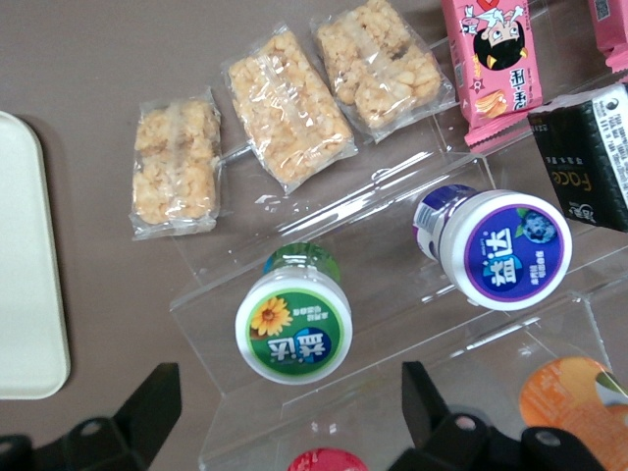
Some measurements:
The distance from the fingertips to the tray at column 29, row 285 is 32 cm.
